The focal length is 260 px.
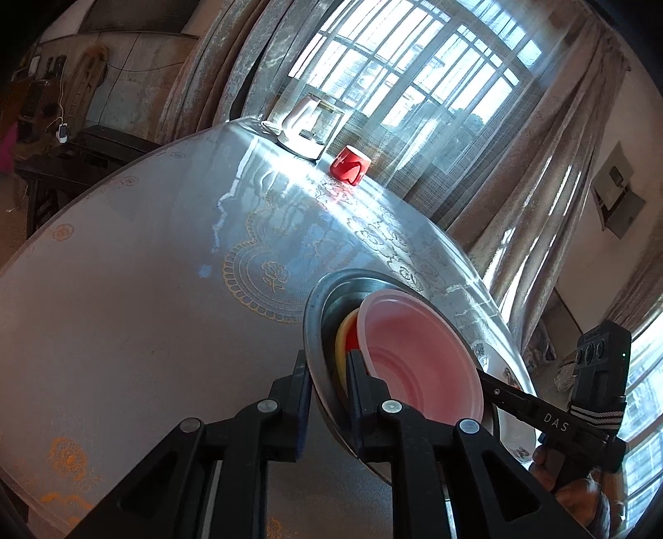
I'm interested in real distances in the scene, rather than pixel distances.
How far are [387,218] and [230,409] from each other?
571 millimetres

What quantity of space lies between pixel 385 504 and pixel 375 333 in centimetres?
14.8

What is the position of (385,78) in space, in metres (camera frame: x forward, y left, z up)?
(0.865, -0.261, 0.988)

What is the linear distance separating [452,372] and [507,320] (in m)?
1.428

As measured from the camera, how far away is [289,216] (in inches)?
14.22

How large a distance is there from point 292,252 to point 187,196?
0.155 meters

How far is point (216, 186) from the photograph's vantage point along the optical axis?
31.3cm

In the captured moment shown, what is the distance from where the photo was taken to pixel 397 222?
636 millimetres

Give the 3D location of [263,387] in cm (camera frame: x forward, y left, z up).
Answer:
(17.5, 4.9, -7.3)

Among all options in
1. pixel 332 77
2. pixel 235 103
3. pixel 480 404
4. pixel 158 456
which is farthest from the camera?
pixel 332 77

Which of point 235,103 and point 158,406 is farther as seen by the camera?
point 235,103

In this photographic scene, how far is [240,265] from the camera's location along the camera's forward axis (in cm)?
24.5

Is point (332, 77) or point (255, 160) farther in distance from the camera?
point (332, 77)

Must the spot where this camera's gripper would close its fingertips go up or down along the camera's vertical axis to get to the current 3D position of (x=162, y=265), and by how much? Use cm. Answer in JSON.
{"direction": "up", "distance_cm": 5.6}

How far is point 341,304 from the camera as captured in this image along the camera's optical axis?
0.535 feet

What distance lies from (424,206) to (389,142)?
373 mm

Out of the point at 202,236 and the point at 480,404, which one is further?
the point at 202,236

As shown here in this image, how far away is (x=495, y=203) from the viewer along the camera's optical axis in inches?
38.18

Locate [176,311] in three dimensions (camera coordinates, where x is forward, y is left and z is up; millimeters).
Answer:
(174, 120, -17)

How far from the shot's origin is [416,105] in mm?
920

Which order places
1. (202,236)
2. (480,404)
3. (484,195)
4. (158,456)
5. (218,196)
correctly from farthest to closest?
1. (484,195)
2. (218,196)
3. (202,236)
4. (480,404)
5. (158,456)

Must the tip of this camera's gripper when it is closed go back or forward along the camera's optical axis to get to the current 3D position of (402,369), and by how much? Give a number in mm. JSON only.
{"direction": "forward", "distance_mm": 58}

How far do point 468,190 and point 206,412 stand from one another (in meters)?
1.314

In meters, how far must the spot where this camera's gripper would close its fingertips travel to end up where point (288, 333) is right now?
0.098

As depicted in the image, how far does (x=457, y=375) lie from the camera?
174 mm

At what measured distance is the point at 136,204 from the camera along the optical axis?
211 mm

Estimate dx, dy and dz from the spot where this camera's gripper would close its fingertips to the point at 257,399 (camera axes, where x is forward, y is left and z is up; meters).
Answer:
(0.036, 0.051, -0.044)
